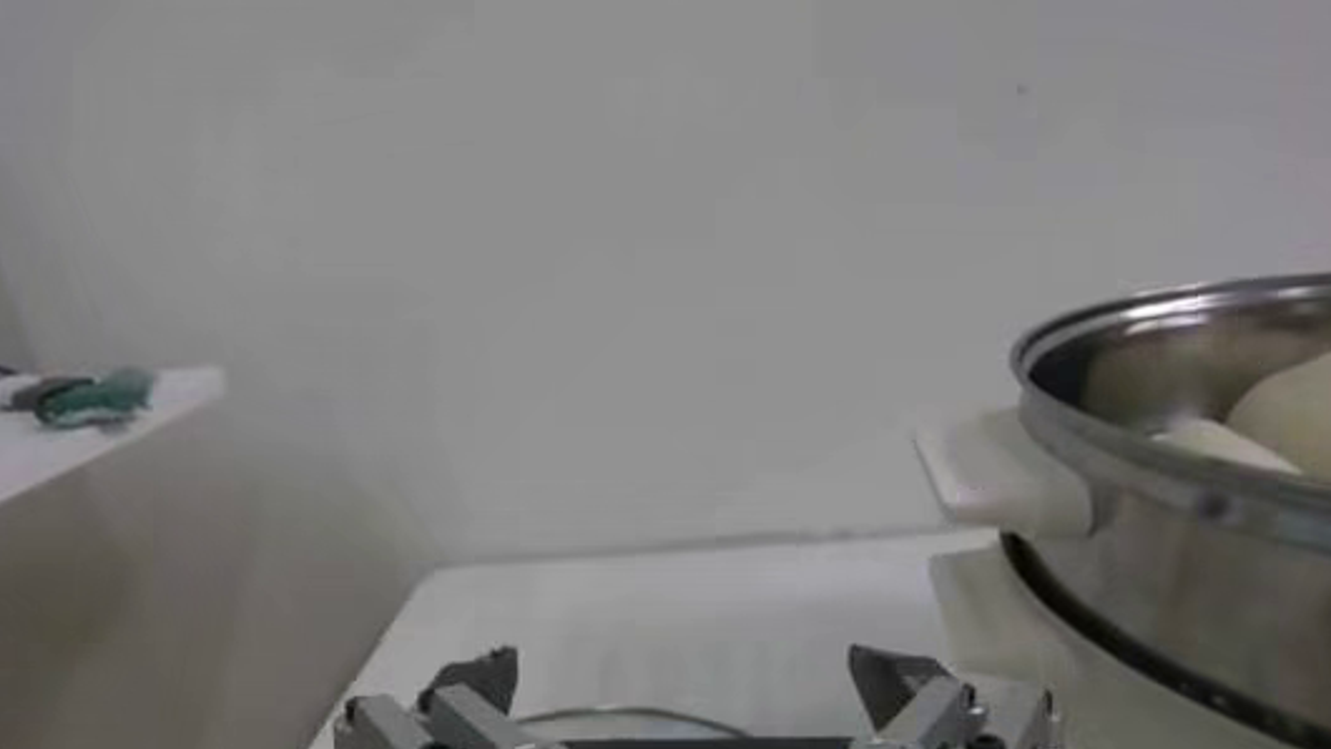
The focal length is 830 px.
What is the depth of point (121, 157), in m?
0.623
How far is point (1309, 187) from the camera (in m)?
0.569
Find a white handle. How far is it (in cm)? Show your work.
Position in the image: (1000, 481)
Edges: (927, 473), (1076, 473)
Size in the image = 1076 − 927 = 149 px
True size ≈ 4.8 cm
Depth = focal length × true size / size in the image = 830 × 4.8 / 149 = 26.7 cm
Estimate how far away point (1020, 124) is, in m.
0.563
